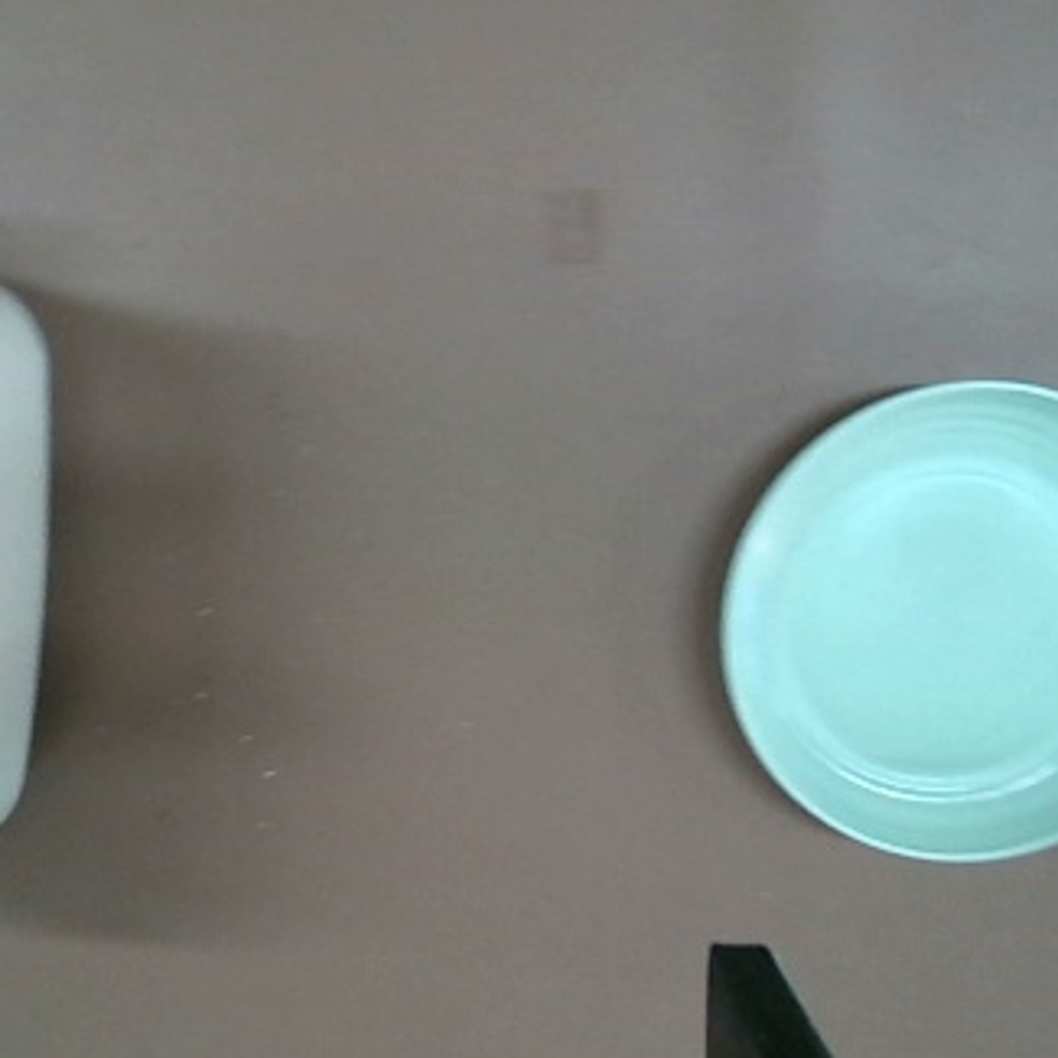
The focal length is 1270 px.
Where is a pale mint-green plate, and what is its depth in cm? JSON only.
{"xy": [971, 610], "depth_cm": 52.1}
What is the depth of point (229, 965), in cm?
56.0
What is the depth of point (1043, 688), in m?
0.52
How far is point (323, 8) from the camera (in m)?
0.51
